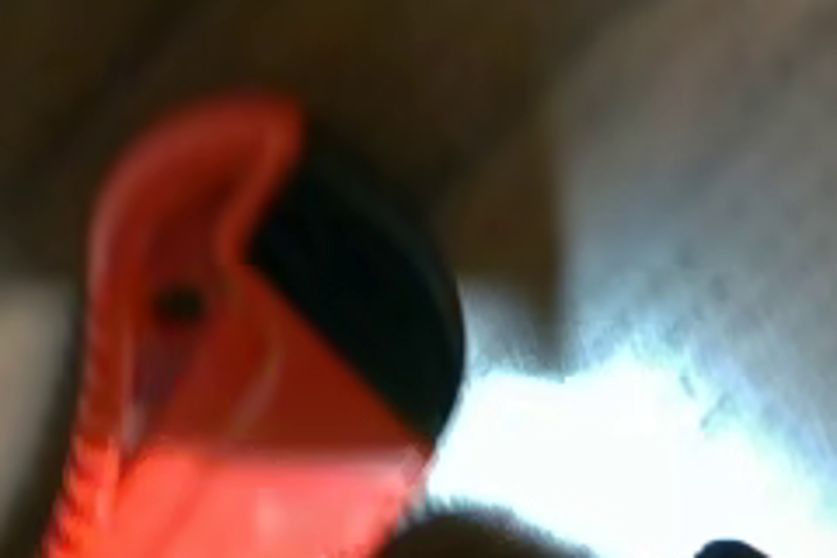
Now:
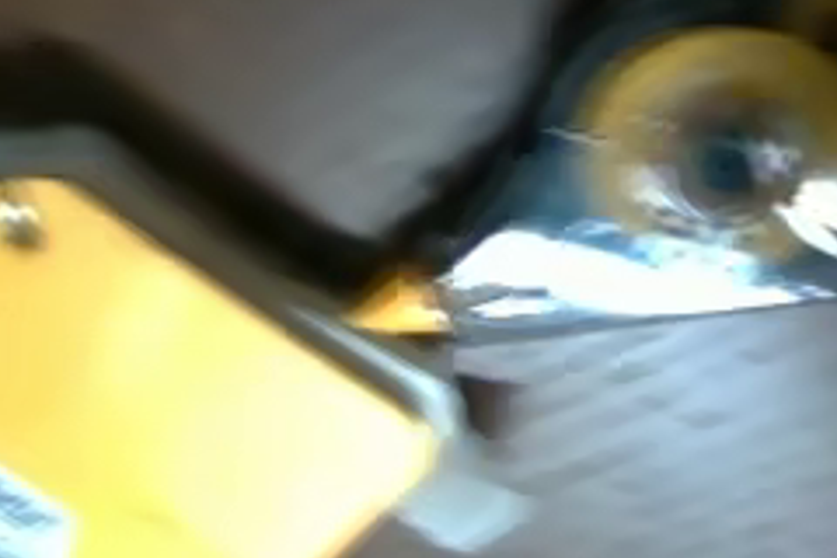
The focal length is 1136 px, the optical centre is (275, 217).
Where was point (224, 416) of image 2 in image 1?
out of view
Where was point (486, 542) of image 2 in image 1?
out of view
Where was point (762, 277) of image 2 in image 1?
out of view
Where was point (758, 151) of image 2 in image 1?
out of view
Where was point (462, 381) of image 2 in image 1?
out of view
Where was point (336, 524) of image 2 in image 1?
out of view
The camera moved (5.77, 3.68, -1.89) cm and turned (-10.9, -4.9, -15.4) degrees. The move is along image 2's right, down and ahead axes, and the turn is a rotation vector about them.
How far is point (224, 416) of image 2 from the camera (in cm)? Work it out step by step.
Match in image 1: out of view, so can't triangulate
Depth ≈ 14.5 cm
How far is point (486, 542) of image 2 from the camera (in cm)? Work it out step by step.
Match in image 1: out of view, so can't triangulate
Depth ≈ 16.8 cm
